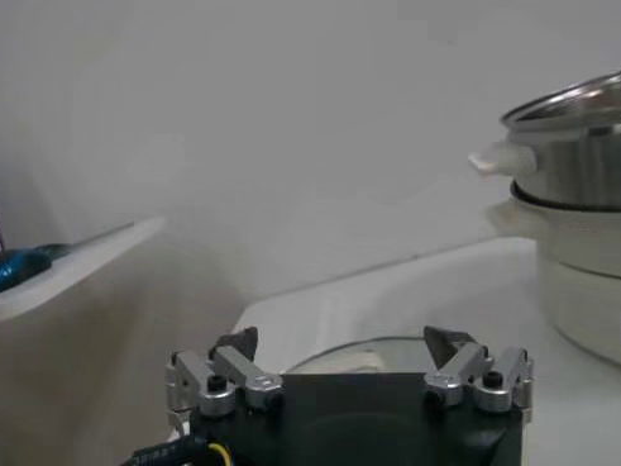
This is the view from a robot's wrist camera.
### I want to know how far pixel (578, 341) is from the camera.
From the lens, pixel (578, 341) is about 0.363 metres away.

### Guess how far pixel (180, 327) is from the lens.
The distance from the camera to pixel (180, 327) comes out to 0.822 metres.

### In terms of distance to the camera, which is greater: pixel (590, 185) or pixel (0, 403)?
Comparing pixel (590, 185) with pixel (0, 403), the object at greater depth is pixel (0, 403).

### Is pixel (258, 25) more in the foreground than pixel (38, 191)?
Yes.

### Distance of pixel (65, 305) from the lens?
From where the picture was taken, pixel (65, 305) is about 0.846 metres away.

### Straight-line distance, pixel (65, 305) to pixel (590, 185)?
Measured point to point, pixel (65, 305) and pixel (590, 185) are 0.908 metres apart.

